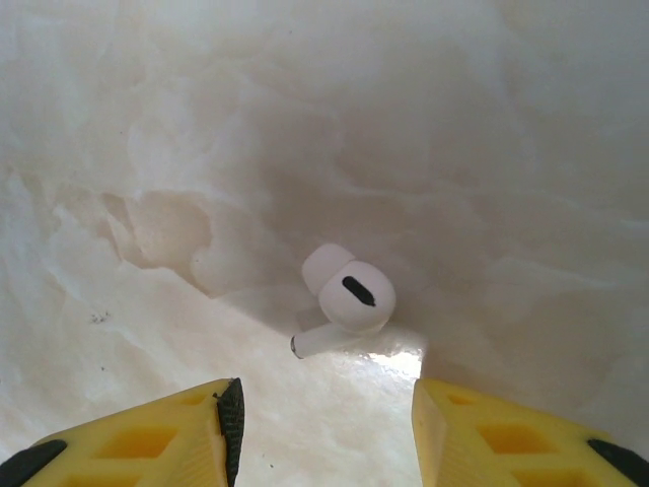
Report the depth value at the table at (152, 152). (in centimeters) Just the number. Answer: 10.7
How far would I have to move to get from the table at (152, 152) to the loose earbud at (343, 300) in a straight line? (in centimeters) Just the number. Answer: 6.6
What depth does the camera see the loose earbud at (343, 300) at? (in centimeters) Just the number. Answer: 8.6
